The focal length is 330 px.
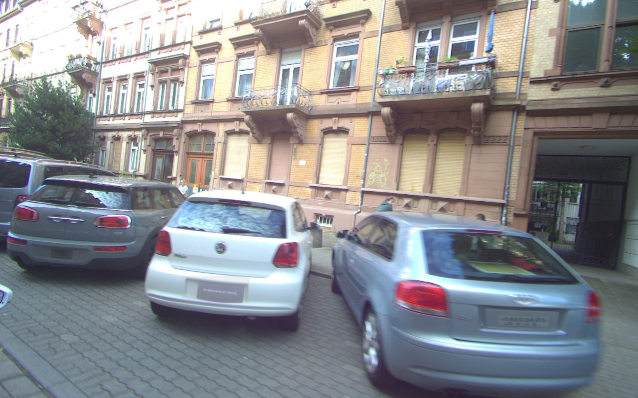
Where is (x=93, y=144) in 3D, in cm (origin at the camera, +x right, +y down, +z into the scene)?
(-1597, -433, 2307)

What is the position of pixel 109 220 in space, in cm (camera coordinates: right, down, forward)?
(-286, 17, 443)

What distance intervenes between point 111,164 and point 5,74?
76.2 feet

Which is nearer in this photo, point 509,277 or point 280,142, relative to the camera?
point 509,277

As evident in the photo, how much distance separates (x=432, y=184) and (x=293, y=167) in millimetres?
5836

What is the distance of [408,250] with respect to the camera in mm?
2648

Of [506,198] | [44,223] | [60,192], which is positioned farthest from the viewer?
[506,198]

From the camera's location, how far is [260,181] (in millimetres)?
14898

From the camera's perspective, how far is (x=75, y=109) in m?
20.6

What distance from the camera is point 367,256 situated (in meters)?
3.41

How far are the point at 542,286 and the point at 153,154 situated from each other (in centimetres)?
2117

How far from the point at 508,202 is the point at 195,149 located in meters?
15.7

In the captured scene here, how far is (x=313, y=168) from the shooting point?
13464 millimetres

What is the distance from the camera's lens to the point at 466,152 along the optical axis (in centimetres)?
1040

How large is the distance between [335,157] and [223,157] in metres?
6.28

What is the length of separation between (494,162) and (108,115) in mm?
23401

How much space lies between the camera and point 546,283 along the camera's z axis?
7.66 feet

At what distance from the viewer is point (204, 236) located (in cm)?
319

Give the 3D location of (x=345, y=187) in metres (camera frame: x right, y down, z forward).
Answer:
(0.97, -0.76, 12.59)

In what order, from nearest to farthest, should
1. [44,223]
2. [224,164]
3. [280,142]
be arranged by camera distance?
[44,223] → [280,142] → [224,164]

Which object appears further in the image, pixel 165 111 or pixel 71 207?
pixel 165 111

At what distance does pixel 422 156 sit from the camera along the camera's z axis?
11262 mm

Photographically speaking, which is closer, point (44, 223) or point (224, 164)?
point (44, 223)
